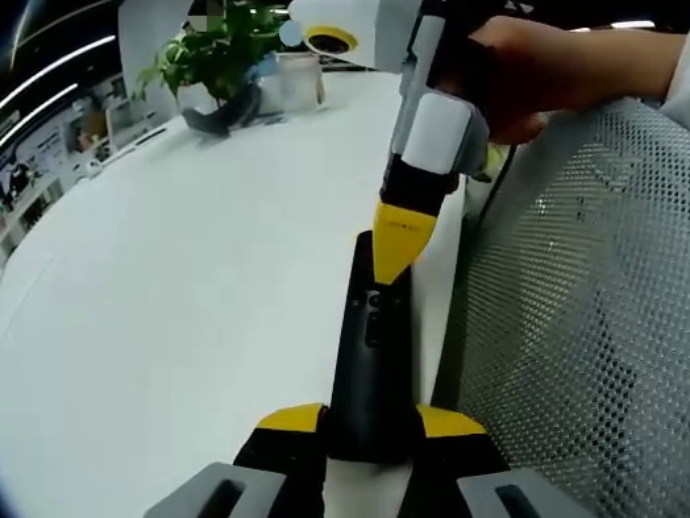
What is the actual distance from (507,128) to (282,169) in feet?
0.876

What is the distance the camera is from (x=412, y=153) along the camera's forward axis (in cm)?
9.8

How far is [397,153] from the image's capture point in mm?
103

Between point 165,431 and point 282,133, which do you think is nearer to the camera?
point 165,431

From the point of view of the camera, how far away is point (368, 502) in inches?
3.37

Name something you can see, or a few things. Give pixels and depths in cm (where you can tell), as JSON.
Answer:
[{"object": "potted plant", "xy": [221, 53], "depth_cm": 42.8}, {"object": "black remote control", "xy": [369, 347], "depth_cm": 12.6}, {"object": "clear glass", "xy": [299, 79]}, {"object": "white table", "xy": [162, 310], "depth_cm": 17.9}]

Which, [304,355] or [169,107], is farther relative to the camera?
[169,107]

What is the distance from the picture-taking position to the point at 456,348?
0.144 meters

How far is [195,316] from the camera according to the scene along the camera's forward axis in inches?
6.77

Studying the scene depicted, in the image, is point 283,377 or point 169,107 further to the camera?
point 169,107

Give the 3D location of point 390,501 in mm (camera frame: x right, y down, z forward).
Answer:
(16, 104, 85)

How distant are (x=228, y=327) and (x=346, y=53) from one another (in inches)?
7.01

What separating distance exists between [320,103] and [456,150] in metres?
0.556

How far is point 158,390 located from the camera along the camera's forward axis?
13.1 centimetres

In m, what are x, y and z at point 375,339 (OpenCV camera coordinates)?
(0.014, 0.038, 0.128)

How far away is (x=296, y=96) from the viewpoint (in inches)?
20.22

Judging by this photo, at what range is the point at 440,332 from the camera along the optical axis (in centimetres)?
14.4

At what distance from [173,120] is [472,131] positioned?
3.779ft
